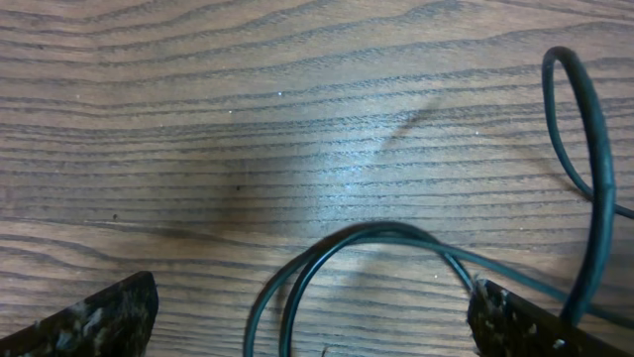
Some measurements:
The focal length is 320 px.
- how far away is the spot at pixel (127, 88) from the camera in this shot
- Approx. 13.8 centimeters.
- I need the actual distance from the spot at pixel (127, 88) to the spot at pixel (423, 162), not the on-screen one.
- Approx. 13.6 centimeters.
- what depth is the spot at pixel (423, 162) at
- Approx. 15.0 centimeters.
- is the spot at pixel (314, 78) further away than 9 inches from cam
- No.
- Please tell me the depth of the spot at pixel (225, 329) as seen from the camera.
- Approx. 13.7 centimeters.
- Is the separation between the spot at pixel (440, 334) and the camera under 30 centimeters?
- Yes.
